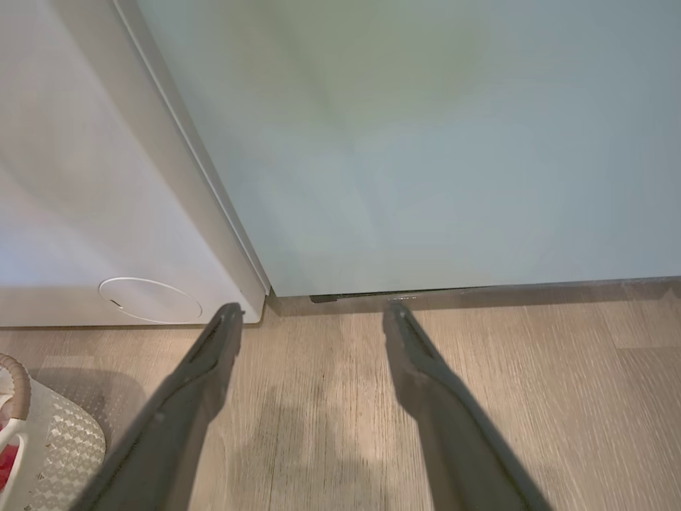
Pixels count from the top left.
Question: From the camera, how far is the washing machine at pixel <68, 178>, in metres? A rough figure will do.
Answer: approximately 0.22 m

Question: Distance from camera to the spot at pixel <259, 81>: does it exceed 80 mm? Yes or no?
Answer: yes

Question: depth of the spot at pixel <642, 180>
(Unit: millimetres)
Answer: approximately 245 mm

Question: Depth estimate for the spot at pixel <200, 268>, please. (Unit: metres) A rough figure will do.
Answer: approximately 0.32 m

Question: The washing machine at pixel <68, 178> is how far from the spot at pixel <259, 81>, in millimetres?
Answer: approximately 157 mm

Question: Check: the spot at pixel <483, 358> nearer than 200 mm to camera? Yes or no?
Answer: no

